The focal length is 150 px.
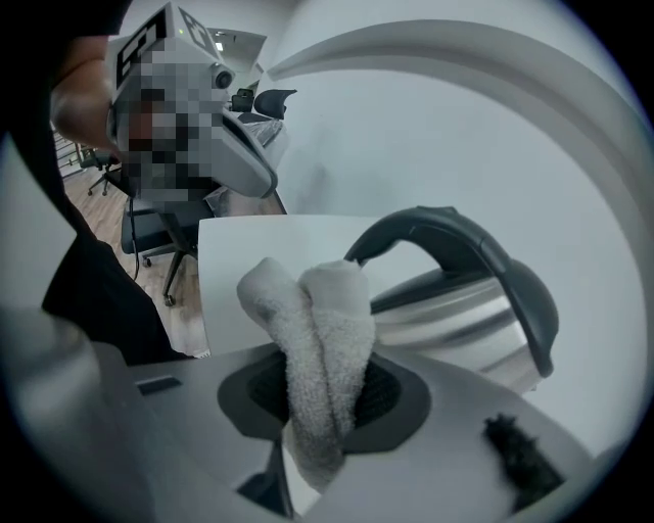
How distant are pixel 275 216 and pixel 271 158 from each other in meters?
0.514

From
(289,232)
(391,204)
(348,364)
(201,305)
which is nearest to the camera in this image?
(348,364)

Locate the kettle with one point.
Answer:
(481, 306)

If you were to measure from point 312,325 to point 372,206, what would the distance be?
660mm

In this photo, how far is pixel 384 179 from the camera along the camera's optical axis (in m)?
0.563

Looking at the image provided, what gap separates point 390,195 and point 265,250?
0.525m

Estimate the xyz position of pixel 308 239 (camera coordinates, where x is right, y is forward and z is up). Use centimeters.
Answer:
(-3.8, 31.3, 4.1)

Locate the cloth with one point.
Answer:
(317, 328)

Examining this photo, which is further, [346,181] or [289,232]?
[346,181]

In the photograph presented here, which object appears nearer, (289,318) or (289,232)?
(289,318)

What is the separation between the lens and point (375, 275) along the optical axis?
0.325 m

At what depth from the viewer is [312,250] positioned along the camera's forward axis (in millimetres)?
297

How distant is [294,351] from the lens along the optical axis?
6.6cm

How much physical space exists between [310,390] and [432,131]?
66.5 centimetres

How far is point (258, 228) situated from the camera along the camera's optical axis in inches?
10.96

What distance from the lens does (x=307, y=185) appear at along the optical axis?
3.600 feet

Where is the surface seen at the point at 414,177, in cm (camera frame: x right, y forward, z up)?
(30.6, 45.8, 28.8)

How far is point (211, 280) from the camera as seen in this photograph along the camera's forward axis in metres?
0.185

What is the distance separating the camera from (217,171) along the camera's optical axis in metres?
0.078
